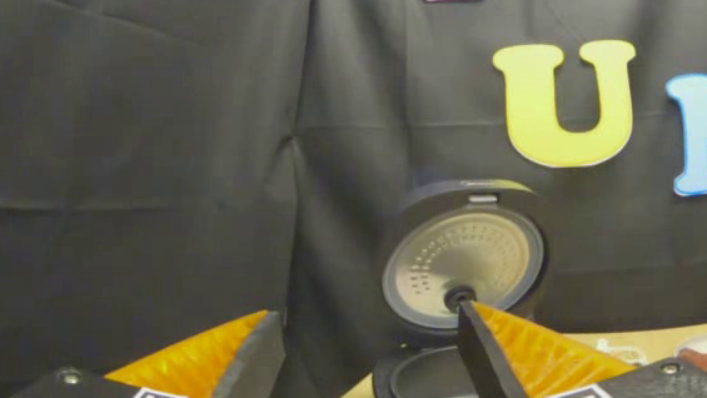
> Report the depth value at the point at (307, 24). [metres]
1.091
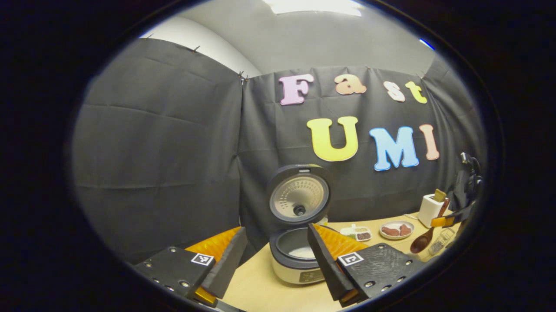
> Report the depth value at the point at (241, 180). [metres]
1.019
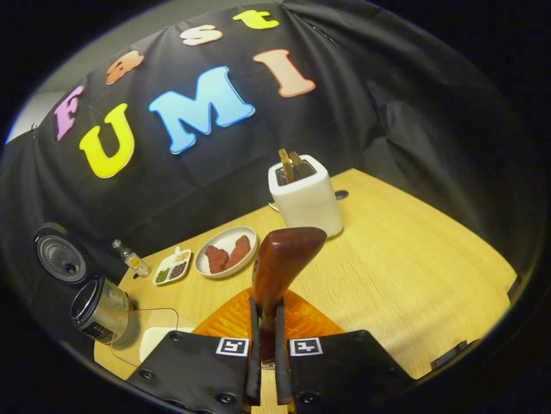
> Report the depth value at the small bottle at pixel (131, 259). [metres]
0.512
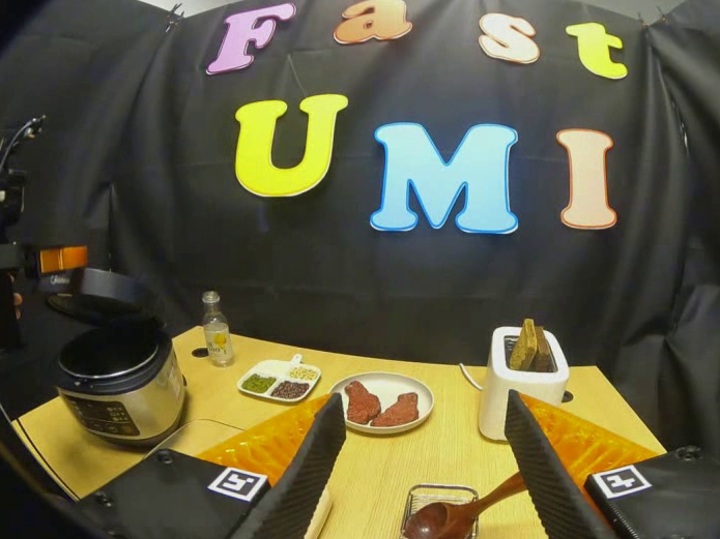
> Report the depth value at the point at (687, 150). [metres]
0.517
